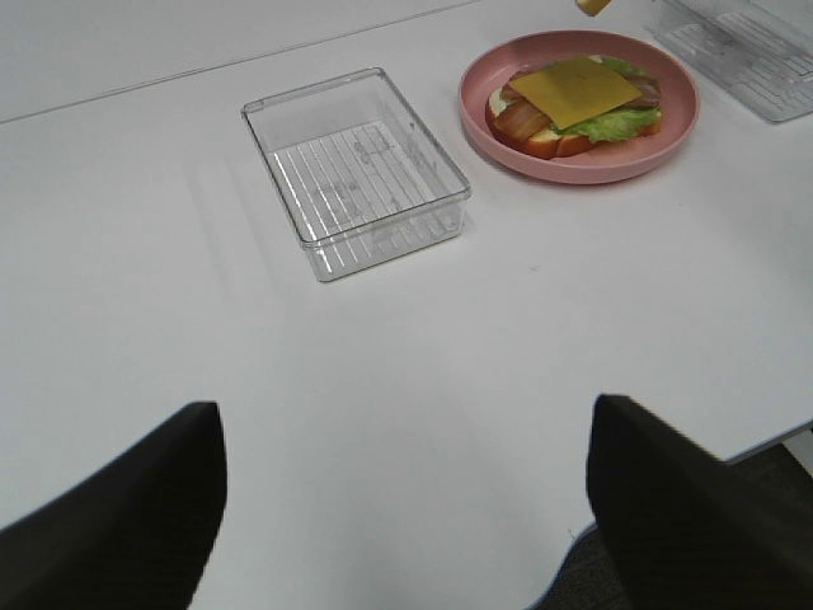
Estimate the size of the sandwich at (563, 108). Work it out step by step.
True size ≈ 15.5 cm
Opposite edges: (489, 128), (659, 83)
Size in the image = √((659 - 489)² + (128 - 83)²) = 176 px
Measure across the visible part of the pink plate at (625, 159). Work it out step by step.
True size ≈ 20.3 cm
Opposite edges: (460, 107), (698, 107)
Size in the image = 698 - 460 = 238 px
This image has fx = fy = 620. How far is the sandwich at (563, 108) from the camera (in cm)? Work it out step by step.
Distance = focal length × true size / size in the image = 620 × 15.5 / 176 = 54.6 cm
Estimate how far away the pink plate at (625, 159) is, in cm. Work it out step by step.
Distance = focal length × true size / size in the image = 620 × 20.3 / 238 = 52.9 cm
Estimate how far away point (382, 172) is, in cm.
55.1
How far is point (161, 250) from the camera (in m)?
0.501
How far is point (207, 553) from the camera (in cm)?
11.1
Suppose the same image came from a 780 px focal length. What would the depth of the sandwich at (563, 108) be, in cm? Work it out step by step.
Distance = focal length × true size / size in the image = 780 × 15.5 / 176 = 68.7 cm
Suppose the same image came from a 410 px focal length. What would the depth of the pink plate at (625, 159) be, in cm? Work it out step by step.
Distance = focal length × true size / size in the image = 410 × 20.3 / 238 = 35.0 cm
